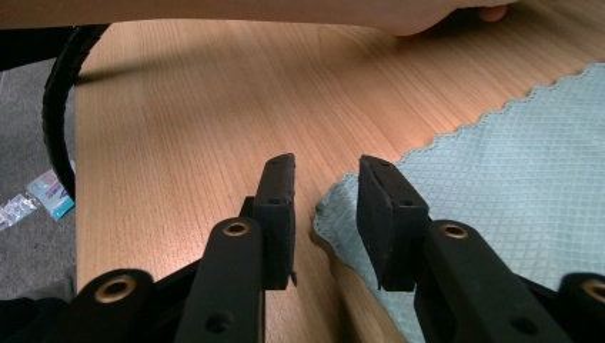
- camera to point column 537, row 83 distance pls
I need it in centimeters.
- Around 14.5 cm.
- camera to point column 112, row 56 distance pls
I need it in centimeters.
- Around 18.1 cm.
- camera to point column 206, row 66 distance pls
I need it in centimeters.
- Around 16.9 cm.
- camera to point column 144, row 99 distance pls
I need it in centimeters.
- Around 15.9 cm.
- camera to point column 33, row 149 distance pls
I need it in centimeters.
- Around 100.4 cm.
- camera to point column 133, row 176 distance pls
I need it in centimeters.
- Around 13.4 cm.
